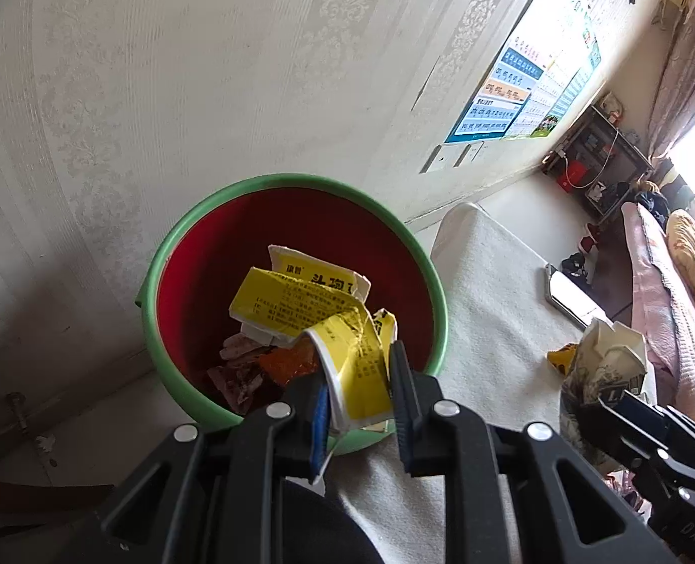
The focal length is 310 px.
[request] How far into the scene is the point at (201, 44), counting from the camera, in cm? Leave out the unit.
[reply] 18.4
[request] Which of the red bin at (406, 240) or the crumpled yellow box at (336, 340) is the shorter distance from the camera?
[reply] crumpled yellow box
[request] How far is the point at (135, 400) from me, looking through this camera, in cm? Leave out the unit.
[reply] 50.9
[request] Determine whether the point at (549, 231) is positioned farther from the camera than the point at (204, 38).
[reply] Yes.
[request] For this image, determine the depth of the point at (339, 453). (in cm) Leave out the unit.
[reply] 15.7
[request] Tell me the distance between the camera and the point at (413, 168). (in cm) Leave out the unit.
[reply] 65.0
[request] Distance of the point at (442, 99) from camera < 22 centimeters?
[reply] No.
